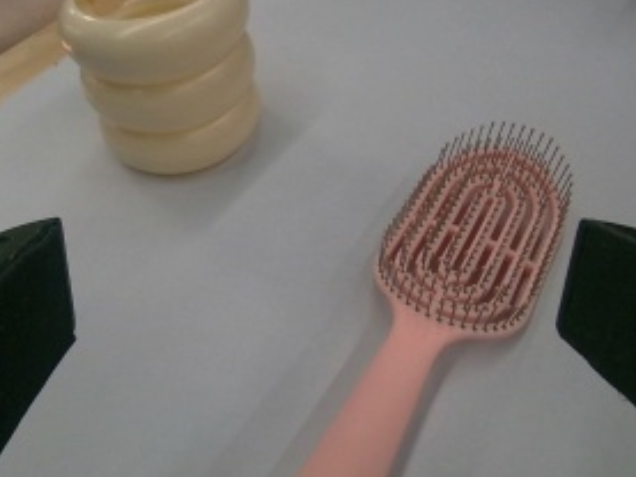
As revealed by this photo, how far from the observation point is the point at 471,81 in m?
0.353

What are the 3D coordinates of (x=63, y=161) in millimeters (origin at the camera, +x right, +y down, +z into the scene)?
(-168, -51, 311)

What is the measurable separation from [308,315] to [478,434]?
0.087 m

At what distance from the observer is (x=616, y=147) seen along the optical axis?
0.309m

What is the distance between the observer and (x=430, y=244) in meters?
0.253

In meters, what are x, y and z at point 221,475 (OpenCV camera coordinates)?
(-0.039, 0.095, 0.197)

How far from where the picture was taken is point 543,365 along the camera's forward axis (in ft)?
0.744

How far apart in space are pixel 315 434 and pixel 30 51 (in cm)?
42.7

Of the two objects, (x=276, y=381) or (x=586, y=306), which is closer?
(x=586, y=306)

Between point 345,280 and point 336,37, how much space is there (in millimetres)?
228

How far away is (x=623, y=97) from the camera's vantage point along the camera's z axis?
337 mm

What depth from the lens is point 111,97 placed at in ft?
0.840

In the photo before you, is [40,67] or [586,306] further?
[40,67]

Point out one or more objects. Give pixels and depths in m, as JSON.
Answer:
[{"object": "cup", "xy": [159, 60], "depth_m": 0.237}, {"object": "brush", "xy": [476, 228], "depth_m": 0.260}]

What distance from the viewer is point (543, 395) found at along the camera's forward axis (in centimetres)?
21.9

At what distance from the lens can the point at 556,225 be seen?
0.263 m

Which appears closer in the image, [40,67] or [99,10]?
[99,10]

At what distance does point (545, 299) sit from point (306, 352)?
0.377 ft
